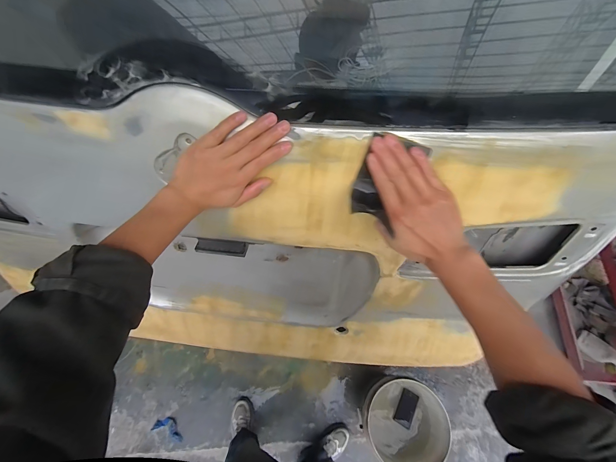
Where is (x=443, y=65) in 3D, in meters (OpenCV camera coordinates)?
(0.921, -1.127, 1.781)

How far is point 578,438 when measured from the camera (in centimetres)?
21.7

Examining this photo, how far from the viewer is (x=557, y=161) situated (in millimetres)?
338

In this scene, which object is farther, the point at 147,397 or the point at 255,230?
the point at 147,397

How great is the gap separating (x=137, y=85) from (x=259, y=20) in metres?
1.944

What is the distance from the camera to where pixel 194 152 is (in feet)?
1.089

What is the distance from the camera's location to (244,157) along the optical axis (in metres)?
0.330

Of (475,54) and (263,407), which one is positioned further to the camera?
(475,54)

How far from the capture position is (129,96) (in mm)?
327

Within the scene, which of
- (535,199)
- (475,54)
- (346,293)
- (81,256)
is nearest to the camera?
(81,256)

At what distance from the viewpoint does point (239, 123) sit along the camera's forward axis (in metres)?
0.318

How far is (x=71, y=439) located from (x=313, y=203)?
0.340 m

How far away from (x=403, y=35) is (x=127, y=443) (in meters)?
2.898

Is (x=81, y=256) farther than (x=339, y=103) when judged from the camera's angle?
No

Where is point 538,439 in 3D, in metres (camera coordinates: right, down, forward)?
(0.208, 0.189, 0.237)

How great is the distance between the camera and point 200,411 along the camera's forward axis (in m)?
1.314

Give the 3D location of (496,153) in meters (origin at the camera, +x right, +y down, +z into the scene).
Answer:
(0.240, -0.099, 0.334)

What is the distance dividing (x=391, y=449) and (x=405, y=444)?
0.203 ft

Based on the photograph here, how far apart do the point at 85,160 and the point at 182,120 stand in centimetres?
20.3

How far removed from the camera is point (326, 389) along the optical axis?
1.358 m

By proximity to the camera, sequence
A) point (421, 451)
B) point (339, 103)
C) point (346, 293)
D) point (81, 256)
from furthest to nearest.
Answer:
point (421, 451)
point (346, 293)
point (339, 103)
point (81, 256)

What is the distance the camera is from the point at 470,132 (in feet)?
1.054

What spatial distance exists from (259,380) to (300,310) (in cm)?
98.4
